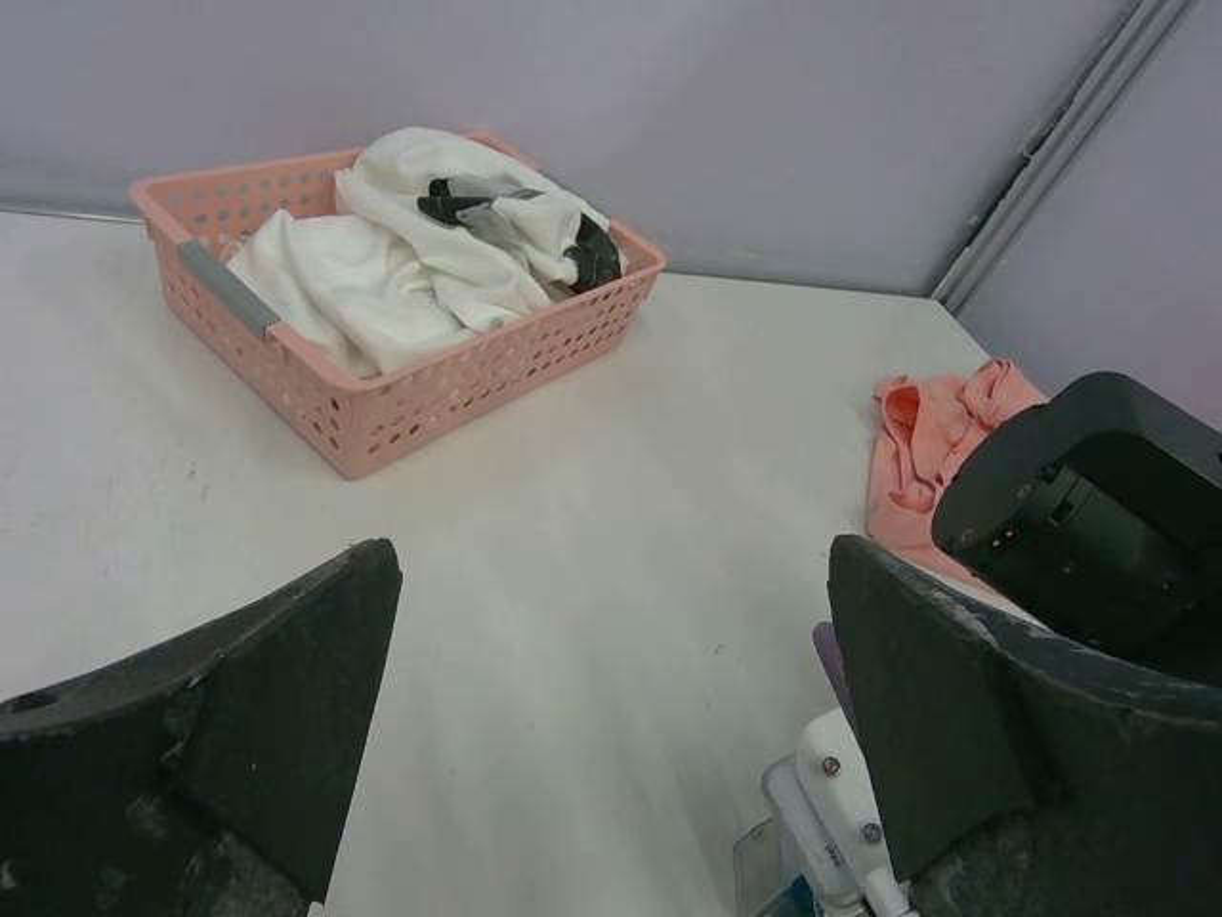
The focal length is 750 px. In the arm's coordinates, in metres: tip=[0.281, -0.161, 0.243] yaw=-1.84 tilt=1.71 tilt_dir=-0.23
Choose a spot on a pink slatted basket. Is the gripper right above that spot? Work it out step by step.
Pink slatted basket: at (363, 425)
Going straight down, the gripper lands at: (438, 912)
Error right in the picture: about -0.085 m
Error up in the picture: about 0.209 m
Picture right, in the arm's axes = (cos(yaw), sin(yaw)) = (cos(-1.84), sin(-1.84)) = (-0.266, -0.964)
Picture up, in the arm's axes = (-sin(yaw), cos(yaw)) = (0.964, -0.266)
Move = error right * picture right + error up * picture up = -0.085 * (-0.266, -0.964) + 0.209 * (0.964, -0.266) = (0.224, 0.026) m
Target = tip + move = (0.281, -0.161) + (0.224, 0.026) = (0.505, -0.135) m
Distance to move = sqrt(0.224^2 + 0.026^2) = 0.226 m
Lined up (within 0.02 m)? 0.226 >= 0.02, so no
